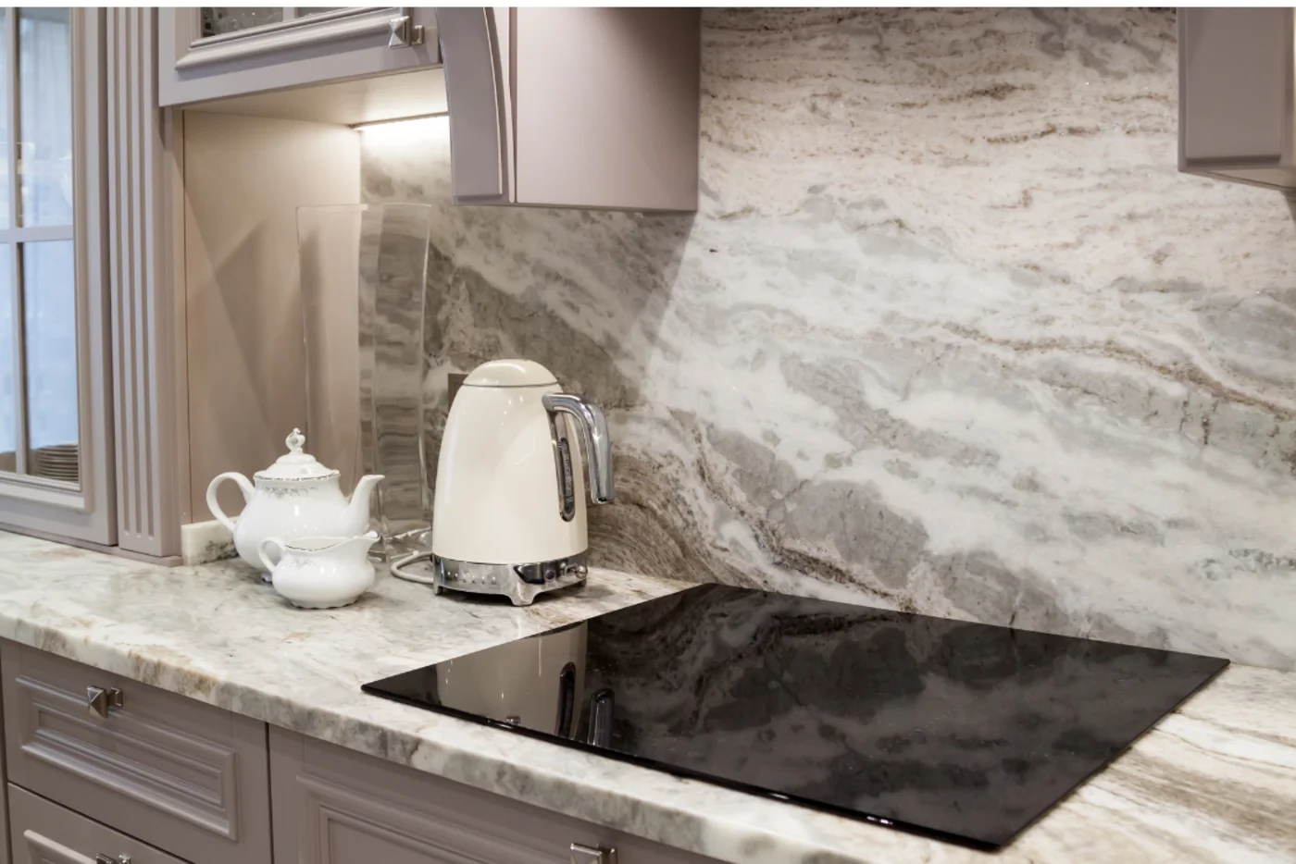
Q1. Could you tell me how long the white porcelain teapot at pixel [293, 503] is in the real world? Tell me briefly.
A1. The actual length of the white porcelain teapot at pixel [293, 503] is close to 0.7 feet.

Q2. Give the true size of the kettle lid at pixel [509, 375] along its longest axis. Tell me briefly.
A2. The length of the kettle lid at pixel [509, 375] is about 0.3 feet.

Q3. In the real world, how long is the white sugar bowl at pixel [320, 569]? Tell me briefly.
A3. At full length, the white sugar bowl at pixel [320, 569] measures close to 0.4 feet.

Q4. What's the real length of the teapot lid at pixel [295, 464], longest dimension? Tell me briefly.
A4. Tip to tip, the teapot lid at pixel [295, 464] measures about 0.3 feet.

